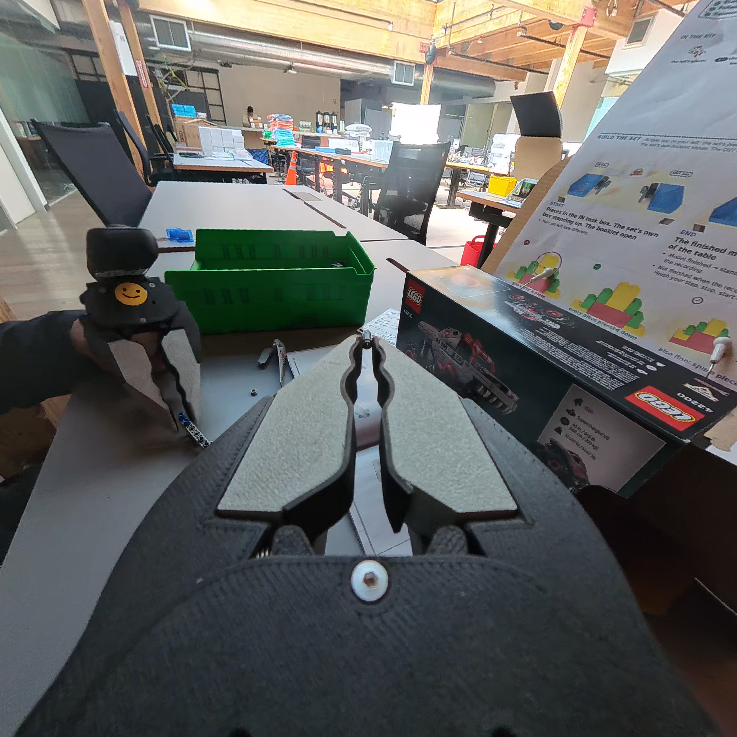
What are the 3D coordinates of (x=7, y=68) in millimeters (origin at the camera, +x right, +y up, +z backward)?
(-4464, 3718, -3828)

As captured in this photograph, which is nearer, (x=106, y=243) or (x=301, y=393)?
(x=301, y=393)

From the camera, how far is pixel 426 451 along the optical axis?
7.8 cm

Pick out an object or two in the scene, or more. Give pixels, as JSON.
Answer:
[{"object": "tiny dark pin", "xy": [366, 341]}]

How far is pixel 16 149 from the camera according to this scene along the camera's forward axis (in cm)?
358.1

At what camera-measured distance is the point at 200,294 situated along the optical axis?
41.7 cm

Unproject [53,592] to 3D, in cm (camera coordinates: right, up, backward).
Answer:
(-20.9, -14.9, -20.5)

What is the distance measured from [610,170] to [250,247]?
1.778 ft

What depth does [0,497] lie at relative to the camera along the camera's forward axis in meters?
0.433

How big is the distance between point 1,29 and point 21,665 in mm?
7126

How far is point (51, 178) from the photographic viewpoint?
4.486m

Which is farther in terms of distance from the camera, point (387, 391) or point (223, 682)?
point (387, 391)

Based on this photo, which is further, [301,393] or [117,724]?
[301,393]

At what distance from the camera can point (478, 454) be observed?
7.7 centimetres

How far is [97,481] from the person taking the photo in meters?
0.269

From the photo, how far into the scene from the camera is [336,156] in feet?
12.586

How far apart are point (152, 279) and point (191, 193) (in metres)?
1.363

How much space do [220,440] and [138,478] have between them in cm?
26.6
